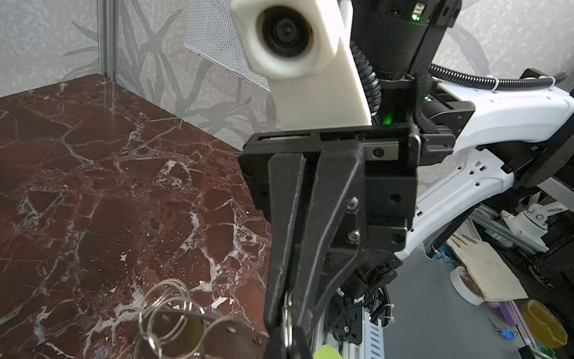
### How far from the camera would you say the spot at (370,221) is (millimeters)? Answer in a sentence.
The range from the camera to the spot at (370,221) is 156 millimeters.

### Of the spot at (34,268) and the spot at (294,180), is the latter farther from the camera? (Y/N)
N

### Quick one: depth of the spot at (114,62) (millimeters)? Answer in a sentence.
Along the camera's viewing axis, the spot at (114,62) is 745 millimeters out.

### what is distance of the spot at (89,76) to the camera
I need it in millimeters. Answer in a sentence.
Measured from the camera, the spot at (89,76) is 697 millimeters away.

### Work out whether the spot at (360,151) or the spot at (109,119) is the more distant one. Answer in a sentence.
Of the two, the spot at (360,151) and the spot at (109,119), the farther is the spot at (109,119).

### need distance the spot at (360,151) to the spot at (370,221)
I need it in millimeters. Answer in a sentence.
distance from the spot at (360,151) to the spot at (370,221) is roughly 47 millimeters

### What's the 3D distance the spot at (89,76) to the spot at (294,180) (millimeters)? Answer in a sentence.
A string stretched from the spot at (89,76) to the spot at (294,180) would measure 809 millimeters.

